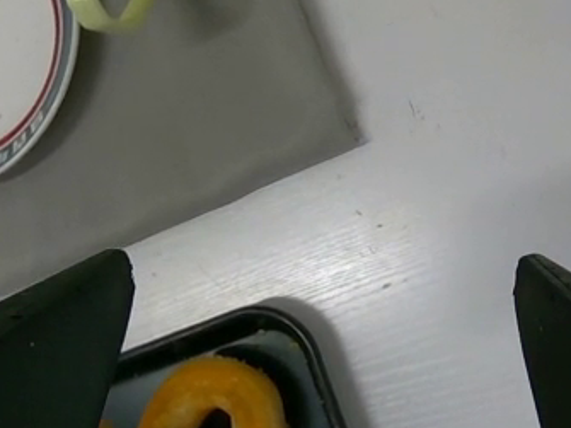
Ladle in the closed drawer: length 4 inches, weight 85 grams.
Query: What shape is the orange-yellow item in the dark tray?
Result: It is shaped like a ring, with a hole in the middle.
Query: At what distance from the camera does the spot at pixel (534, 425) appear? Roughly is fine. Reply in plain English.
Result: About 14 inches from the camera.
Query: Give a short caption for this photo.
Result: Gripper above a white tabletop with a tray and a grey mat
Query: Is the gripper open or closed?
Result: It is open.
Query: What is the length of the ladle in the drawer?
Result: 4 inches
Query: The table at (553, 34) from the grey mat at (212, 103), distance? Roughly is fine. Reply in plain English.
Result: I'd say 8 inches.
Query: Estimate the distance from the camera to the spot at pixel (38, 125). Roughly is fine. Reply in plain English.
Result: I'd say 17 inches.
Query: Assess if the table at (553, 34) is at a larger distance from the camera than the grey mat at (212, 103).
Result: nope
